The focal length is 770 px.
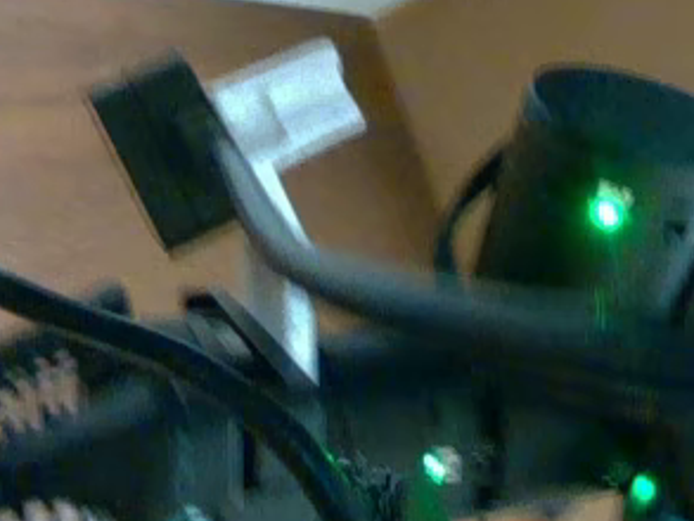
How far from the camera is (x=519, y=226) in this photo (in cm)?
17.9

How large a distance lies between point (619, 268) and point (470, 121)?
0.810 meters

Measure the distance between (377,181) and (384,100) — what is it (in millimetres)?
131

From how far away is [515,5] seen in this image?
2.957 ft

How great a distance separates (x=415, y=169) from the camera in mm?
974

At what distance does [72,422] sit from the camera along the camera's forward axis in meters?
0.146

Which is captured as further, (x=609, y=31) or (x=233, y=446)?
(x=609, y=31)

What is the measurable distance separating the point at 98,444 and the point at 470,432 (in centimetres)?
9.5

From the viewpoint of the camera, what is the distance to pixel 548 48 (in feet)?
2.904

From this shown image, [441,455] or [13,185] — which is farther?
[13,185]

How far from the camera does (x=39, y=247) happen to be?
533 millimetres

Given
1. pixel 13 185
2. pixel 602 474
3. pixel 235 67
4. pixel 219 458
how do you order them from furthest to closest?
pixel 235 67, pixel 13 185, pixel 602 474, pixel 219 458

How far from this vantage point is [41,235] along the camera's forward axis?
53.7 centimetres

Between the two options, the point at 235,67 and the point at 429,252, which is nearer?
the point at 235,67

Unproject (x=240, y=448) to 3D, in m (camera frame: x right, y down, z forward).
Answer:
(-0.020, 0.036, 0.151)

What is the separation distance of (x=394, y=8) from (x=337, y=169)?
278 millimetres

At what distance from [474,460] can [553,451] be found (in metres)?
0.024

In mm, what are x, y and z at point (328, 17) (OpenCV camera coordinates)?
(-21, -291, 918)

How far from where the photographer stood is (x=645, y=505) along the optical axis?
0.192 m

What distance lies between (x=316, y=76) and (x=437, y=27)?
831 mm

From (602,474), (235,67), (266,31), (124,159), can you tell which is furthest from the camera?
(266,31)

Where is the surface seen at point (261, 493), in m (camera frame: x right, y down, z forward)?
(-0.016, 0.046, 0.153)

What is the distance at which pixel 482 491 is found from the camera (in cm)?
20.2
